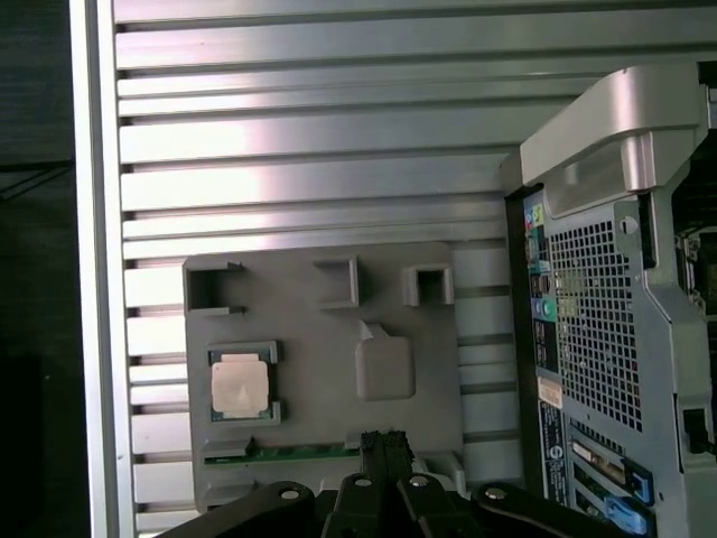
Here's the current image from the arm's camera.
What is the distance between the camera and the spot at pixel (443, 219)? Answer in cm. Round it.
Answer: Approximately 37 cm
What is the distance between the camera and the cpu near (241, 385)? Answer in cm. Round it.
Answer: Approximately 34 cm
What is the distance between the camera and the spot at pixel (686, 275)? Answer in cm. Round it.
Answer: Approximately 35 cm
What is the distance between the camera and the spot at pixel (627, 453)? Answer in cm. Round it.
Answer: Approximately 24 cm
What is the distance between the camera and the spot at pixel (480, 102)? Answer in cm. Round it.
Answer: Approximately 37 cm
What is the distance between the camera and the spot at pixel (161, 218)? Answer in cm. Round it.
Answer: Approximately 37 cm
